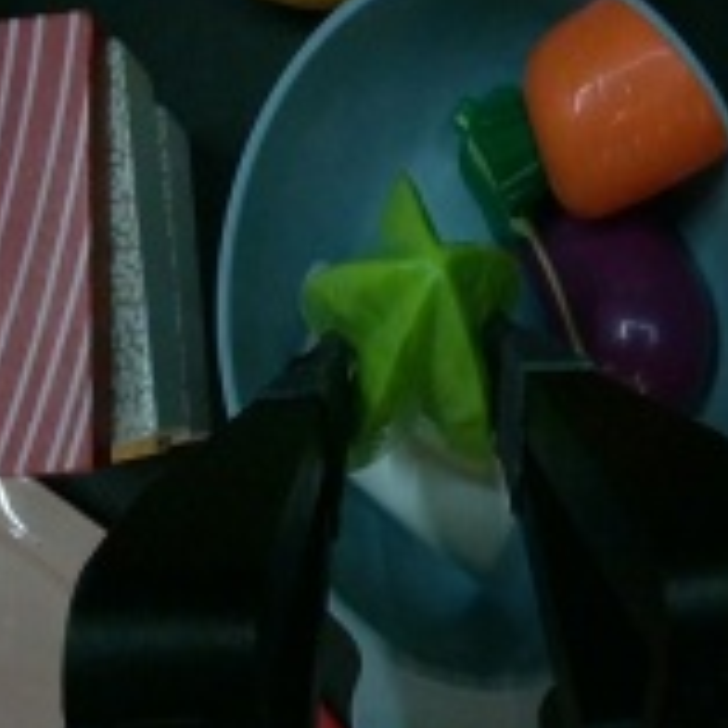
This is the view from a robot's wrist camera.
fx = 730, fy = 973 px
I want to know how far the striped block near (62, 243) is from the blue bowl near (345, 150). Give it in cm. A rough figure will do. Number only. 8
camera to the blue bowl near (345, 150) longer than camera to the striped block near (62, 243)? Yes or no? yes
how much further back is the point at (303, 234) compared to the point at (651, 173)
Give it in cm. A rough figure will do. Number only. 4
